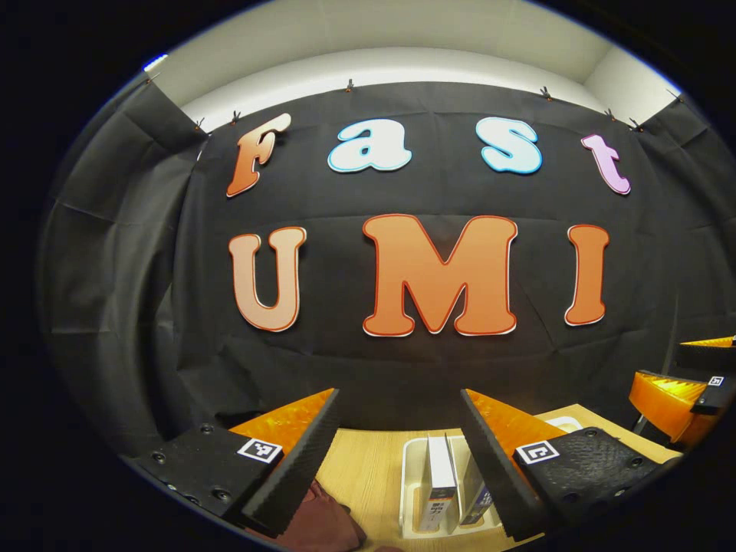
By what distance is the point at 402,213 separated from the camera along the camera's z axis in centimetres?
57.0

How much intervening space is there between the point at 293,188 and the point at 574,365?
39.17 inches

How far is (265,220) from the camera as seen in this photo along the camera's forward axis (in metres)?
0.67

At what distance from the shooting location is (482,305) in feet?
1.72

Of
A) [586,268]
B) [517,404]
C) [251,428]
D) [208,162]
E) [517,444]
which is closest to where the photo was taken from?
[517,444]

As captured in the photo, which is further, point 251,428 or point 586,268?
point 586,268

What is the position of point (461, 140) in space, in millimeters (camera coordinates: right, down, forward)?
(246, -434, 552)

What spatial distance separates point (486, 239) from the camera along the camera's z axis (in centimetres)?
52.2

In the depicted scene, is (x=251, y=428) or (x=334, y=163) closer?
(x=251, y=428)

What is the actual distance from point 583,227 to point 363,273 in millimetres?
593

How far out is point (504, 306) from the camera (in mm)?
514

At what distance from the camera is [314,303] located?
0.61m

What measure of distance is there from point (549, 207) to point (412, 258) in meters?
0.40

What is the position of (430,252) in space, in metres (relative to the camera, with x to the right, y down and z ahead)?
(0.142, -0.062, 0.546)

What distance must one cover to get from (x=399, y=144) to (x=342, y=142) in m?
0.16

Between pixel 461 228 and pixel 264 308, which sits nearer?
pixel 461 228

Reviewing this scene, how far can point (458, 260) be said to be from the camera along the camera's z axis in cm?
53.4

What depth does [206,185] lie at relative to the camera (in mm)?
742

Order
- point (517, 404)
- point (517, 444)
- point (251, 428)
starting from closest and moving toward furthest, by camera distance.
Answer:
point (517, 444)
point (251, 428)
point (517, 404)

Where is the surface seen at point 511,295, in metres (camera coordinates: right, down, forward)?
(0.346, 0.053, 0.519)

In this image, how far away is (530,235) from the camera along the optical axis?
0.50 m

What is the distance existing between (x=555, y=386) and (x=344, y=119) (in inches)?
44.58

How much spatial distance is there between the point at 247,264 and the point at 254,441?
0.71 m
